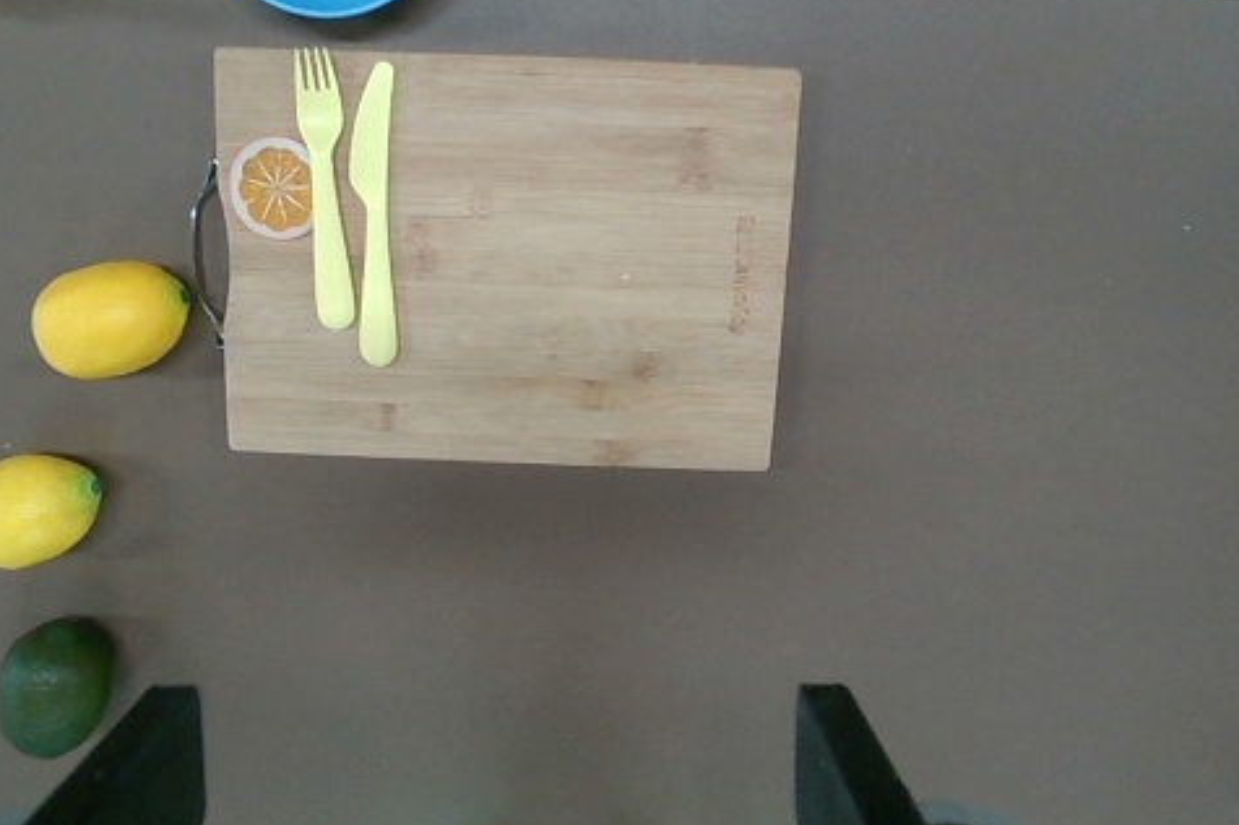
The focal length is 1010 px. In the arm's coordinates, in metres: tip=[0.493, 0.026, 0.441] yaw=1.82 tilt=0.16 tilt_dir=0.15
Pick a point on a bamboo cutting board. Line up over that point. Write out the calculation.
Bamboo cutting board: pixel (589, 209)
Going straight down, the gripper lands at: (559, 248)
Gap right in the image ≈ 0.017 m
Gap up in the image ≈ 0.022 m
Image right, in the arm's axes = (cos(yaw), sin(yaw)) = (cos(1.82), sin(1.82)) = (-0.247, 0.969)
Image up, in the arm's axes = (-sin(yaw), cos(yaw)) = (-0.969, -0.247)
Move = gap right * image right + gap up * image up = 0.017 * (-0.247, 0.969) + 0.022 * (-0.969, -0.247) = (-0.026, 0.011) m
Goal = tip + move = (0.493, 0.026) + (-0.026, 0.011) = (0.467, 0.037) m
Length of the move = sqrt((-0.026)^2 + 0.011^2) = 0.028 m
Lined up to begin with (within 0.02 m)? 0.028 >= 0.02, so no
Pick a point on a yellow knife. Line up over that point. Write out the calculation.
Yellow knife: pixel (368, 152)
Going straight down, the gripper lands at: (559, 248)
Gap right in the image ≈ -0.107 m
Gap up in the image ≈ 0.057 m
Image right, in the arm's axes = (cos(yaw), sin(yaw)) = (cos(1.82), sin(1.82)) = (-0.247, 0.969)
Image up, in the arm's axes = (-sin(yaw), cos(yaw)) = (-0.969, -0.247)
Move = gap right * image right + gap up * image up = -0.107 * (-0.247, 0.969) + 0.057 * (-0.969, -0.247) = (-0.029, -0.118) m
Goal = tip + move = (0.493, 0.026) + (-0.029, -0.118) = (0.464, -0.092) m
Length of the move = sqrt((-0.029)^2 + (-0.118)^2) = 0.122 m
Lined up to begin with (within 0.02 m)? 0.122 >= 0.02, so no
